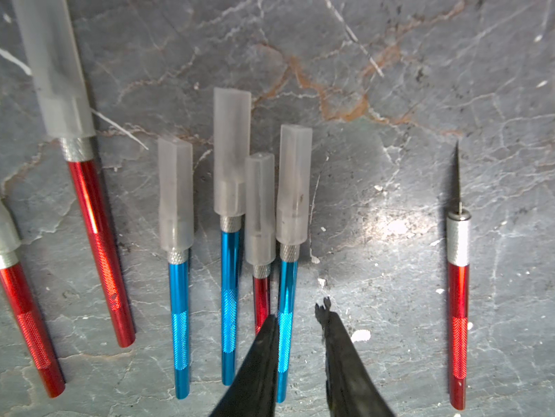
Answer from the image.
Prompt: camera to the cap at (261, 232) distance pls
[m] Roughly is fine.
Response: 0.09

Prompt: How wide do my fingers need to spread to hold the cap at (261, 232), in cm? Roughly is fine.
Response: 1

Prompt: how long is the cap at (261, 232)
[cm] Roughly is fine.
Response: 4

